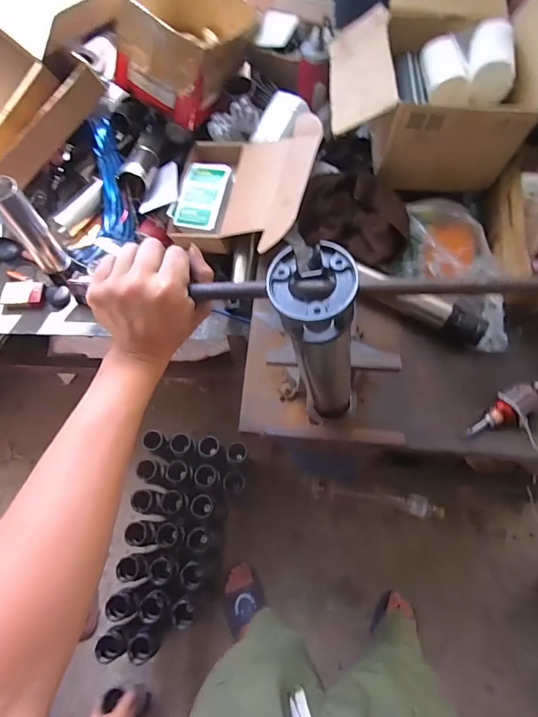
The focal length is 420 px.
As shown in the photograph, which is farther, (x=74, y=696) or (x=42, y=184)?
(x=74, y=696)

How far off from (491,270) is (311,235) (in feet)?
1.193

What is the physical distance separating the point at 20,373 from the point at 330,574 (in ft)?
4.269

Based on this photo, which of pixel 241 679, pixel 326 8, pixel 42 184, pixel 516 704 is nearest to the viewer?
pixel 241 679

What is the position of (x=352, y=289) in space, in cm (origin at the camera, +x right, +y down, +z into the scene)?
(6.7, -5.5, 32.9)

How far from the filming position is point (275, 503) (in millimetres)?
1411

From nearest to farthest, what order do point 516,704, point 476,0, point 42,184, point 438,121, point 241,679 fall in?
point 241,679, point 438,121, point 476,0, point 42,184, point 516,704

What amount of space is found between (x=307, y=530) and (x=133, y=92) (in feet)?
4.472

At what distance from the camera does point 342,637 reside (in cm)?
127.6

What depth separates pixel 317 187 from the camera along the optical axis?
2.817ft

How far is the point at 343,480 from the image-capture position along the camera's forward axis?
4.539ft

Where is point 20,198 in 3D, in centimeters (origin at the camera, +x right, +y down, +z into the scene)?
(-49.1, -31.8, 80.8)

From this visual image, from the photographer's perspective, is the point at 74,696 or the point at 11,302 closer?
the point at 11,302

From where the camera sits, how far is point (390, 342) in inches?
33.45

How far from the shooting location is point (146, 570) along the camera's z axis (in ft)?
3.497

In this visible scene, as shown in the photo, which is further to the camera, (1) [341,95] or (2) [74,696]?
(2) [74,696]

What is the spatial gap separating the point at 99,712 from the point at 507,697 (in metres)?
1.130

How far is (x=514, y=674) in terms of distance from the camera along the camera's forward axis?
129.6 cm

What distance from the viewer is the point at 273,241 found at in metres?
0.803

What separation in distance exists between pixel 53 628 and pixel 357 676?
50.6cm

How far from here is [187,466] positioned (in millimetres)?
1127

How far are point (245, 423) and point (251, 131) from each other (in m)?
0.694

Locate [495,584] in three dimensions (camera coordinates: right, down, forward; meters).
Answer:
(0.720, 0.715, 1.362)
